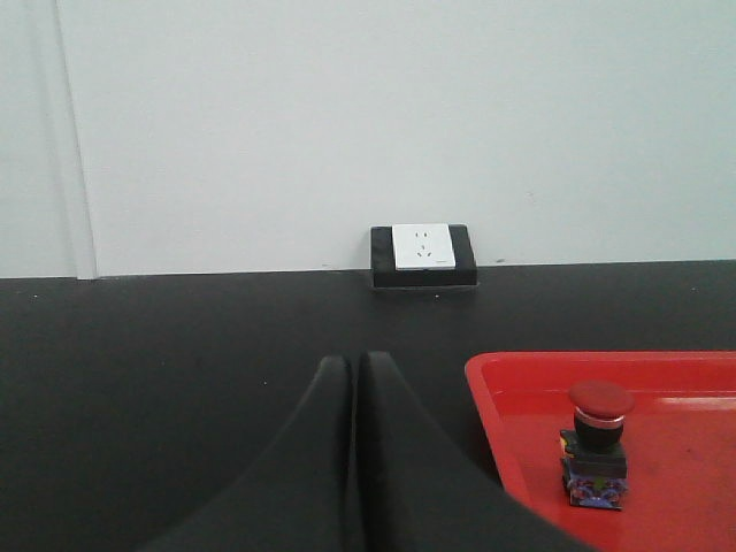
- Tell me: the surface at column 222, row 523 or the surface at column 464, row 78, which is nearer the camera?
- the surface at column 222, row 523
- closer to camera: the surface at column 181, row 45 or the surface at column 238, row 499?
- the surface at column 238, row 499
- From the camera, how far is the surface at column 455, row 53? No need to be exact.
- 805 mm
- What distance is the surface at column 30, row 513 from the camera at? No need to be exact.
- 383 mm
